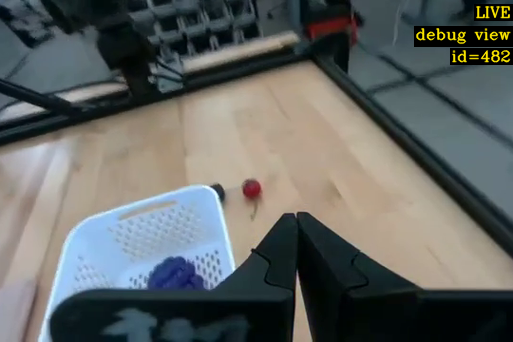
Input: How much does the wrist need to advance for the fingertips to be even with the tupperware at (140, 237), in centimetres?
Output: 18.8 cm
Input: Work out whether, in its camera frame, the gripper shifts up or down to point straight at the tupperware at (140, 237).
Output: down
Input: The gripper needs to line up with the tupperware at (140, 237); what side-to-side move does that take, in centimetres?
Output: 14.5 cm to the left
